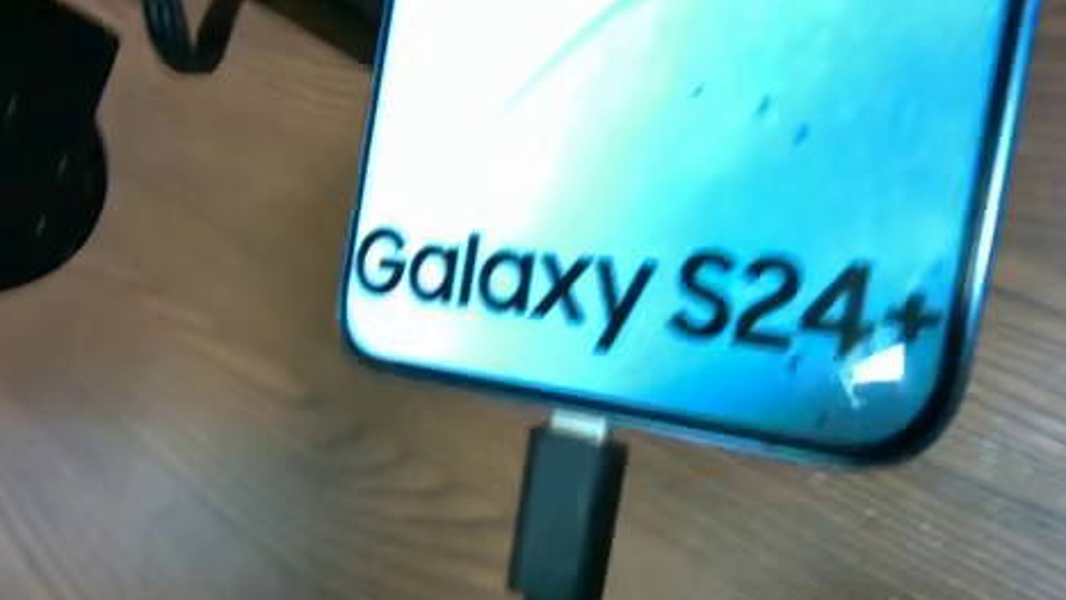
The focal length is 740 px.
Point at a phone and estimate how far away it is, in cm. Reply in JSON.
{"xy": [685, 172], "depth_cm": 7.6}
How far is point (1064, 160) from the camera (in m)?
0.238
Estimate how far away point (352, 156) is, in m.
0.395
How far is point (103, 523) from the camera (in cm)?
44.1
